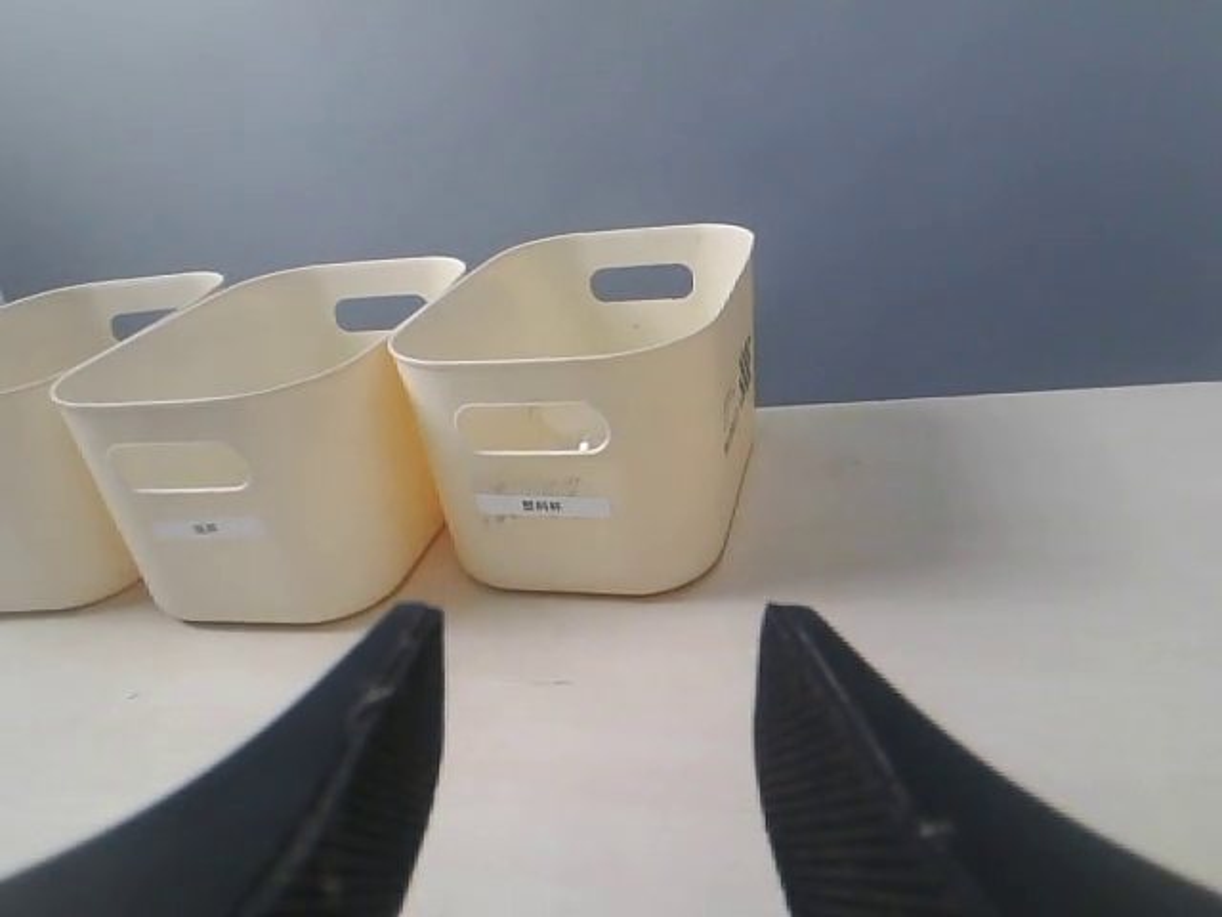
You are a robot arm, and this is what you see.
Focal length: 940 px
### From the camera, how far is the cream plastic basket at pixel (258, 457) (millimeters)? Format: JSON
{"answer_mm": 456}

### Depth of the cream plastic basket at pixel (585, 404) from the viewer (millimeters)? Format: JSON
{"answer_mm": 443}

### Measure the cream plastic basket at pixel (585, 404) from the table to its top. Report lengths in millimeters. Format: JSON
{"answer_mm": 141}

